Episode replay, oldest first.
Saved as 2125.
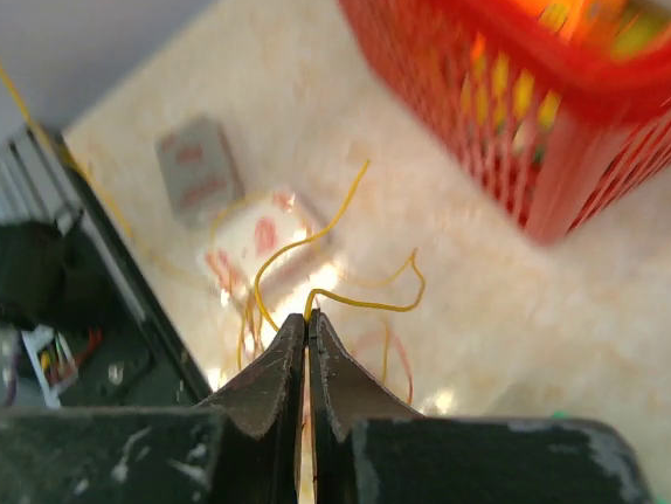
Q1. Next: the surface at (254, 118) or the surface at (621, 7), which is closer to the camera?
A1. The surface at (621, 7)

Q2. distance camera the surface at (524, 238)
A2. ~37.4 cm

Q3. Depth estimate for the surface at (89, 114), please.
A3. ~58.7 cm

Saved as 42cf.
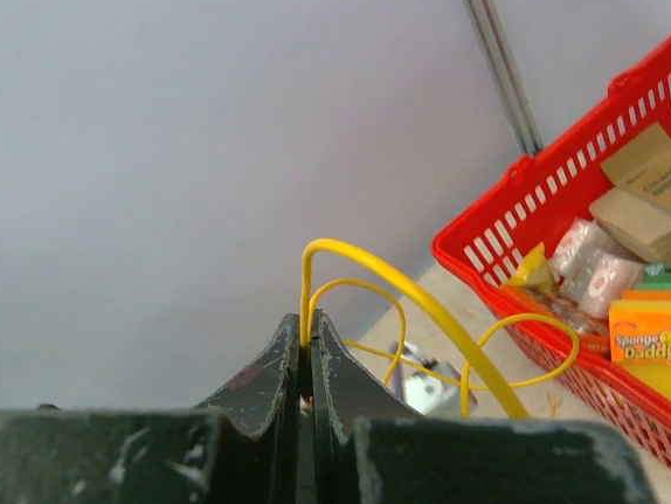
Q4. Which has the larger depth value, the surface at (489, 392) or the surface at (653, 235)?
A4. The surface at (489, 392)

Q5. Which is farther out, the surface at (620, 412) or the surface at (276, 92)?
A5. The surface at (276, 92)

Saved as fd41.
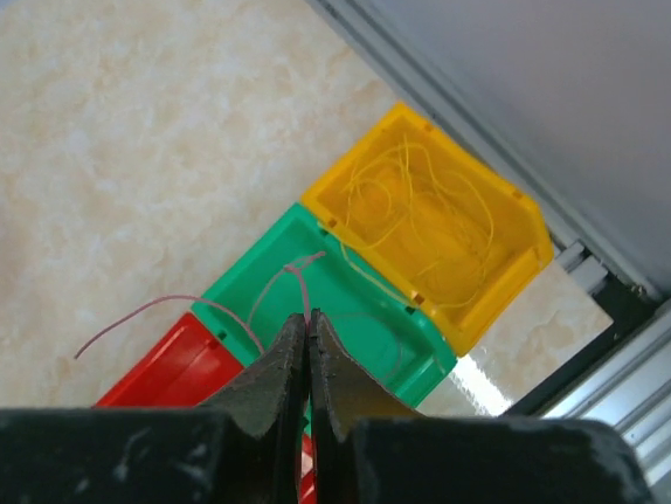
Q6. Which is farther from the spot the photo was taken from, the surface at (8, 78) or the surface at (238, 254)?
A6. The surface at (8, 78)

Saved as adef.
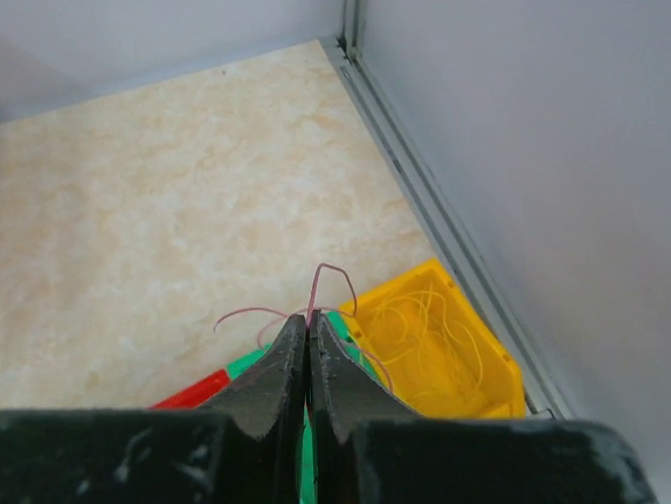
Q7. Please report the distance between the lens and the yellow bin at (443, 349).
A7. ~51.5 cm

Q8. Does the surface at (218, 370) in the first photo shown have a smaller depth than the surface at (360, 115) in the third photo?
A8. Yes

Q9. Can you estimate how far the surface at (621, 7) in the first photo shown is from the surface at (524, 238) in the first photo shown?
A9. ~16.8 cm

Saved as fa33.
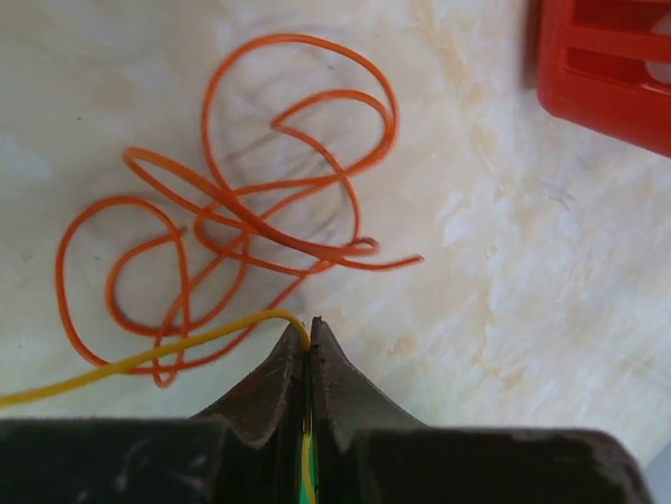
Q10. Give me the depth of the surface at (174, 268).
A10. ~12.5 cm

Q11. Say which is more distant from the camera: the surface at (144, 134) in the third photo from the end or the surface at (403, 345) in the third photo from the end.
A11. The surface at (144, 134) in the third photo from the end

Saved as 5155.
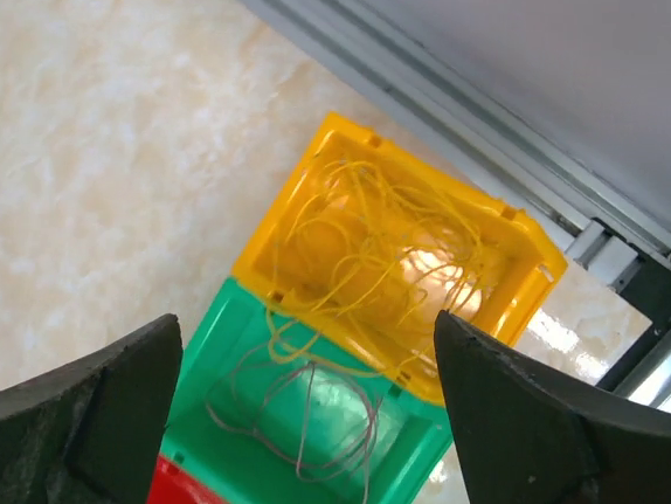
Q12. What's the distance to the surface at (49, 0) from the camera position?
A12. ~40.3 cm

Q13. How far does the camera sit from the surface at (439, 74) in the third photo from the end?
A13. ~58.2 cm

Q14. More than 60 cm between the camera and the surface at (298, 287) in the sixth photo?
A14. No

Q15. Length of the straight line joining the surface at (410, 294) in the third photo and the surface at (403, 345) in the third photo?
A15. ~8.1 cm

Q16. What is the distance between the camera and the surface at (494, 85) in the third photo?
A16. ~46.3 cm

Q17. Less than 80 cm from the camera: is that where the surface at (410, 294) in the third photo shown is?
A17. Yes

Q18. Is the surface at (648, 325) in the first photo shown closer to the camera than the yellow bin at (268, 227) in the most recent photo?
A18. No

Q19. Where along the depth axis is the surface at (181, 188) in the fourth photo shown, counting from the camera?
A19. ~61.1 cm

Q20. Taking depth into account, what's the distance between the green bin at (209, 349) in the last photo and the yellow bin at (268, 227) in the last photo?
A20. ~9.4 cm

